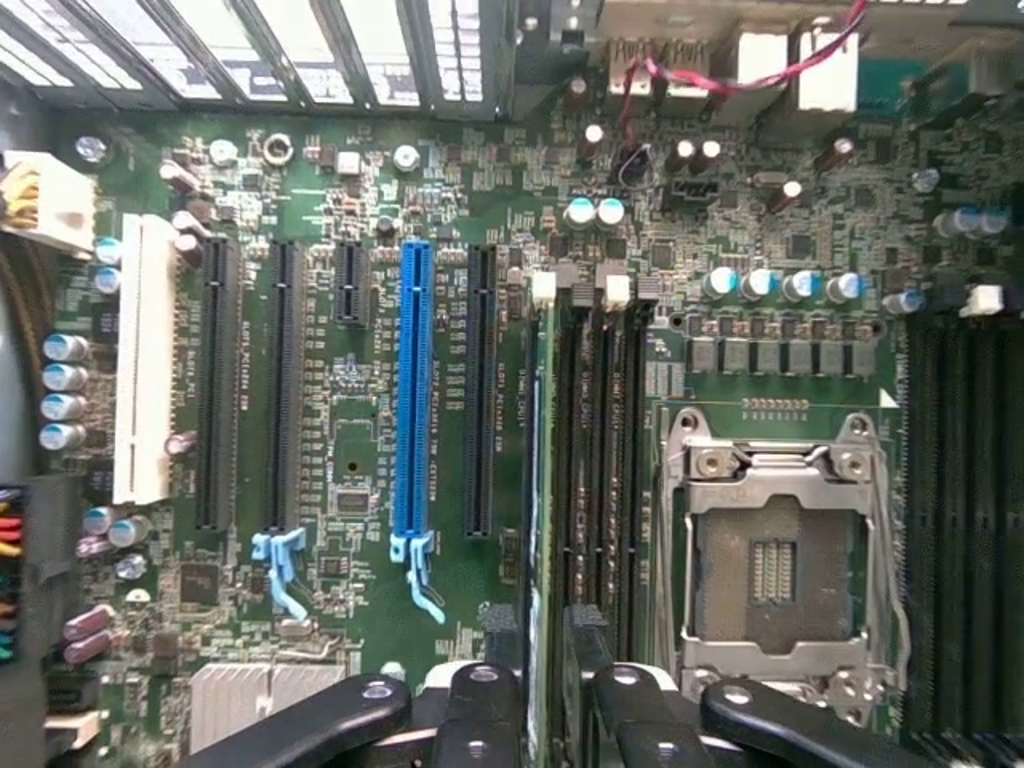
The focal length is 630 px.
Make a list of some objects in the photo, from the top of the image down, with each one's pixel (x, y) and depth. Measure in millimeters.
1. green computer motherboard: [751, 295]; 203 mm
2. silver metal heatsink: [226, 700]; 190 mm

